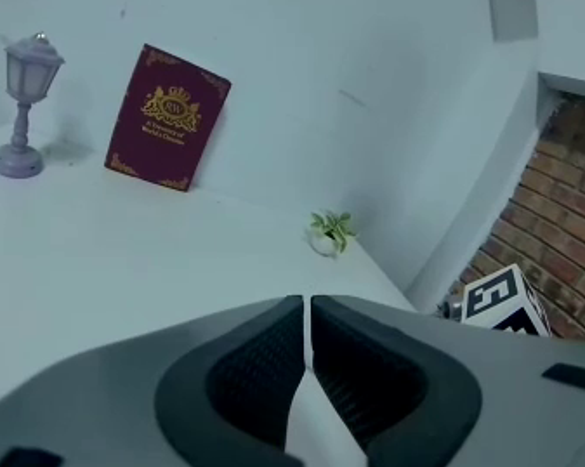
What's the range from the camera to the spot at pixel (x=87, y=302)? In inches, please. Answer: 8.6 inches
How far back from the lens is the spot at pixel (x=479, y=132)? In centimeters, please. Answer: 57.6 centimeters
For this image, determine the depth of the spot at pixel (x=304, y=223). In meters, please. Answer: 0.615 meters
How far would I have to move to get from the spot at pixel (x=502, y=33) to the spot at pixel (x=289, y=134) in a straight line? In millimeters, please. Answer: 719 millimeters
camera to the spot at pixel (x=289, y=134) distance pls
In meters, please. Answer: 0.513 meters
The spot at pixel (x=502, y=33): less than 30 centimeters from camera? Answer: Nope
